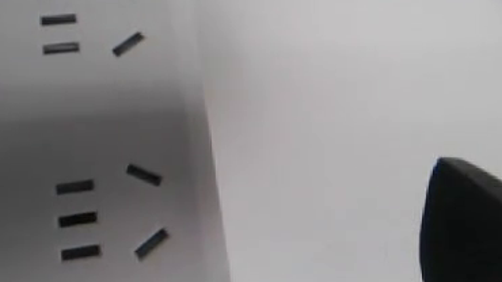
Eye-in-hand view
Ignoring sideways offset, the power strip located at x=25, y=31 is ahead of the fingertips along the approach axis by 30 millimetres.
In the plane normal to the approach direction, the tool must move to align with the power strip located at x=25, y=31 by 33 millimetres to the left and 29 millimetres up.
